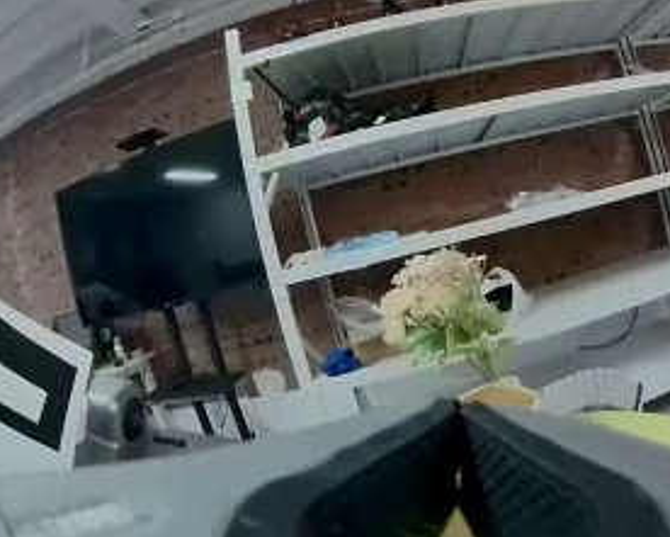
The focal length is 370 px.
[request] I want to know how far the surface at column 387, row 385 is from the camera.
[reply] About 2.03 m.
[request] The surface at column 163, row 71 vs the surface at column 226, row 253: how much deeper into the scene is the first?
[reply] About 0.52 m.
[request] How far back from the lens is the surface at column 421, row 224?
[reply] About 1.92 m.
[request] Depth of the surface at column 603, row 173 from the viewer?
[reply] About 1.65 m.
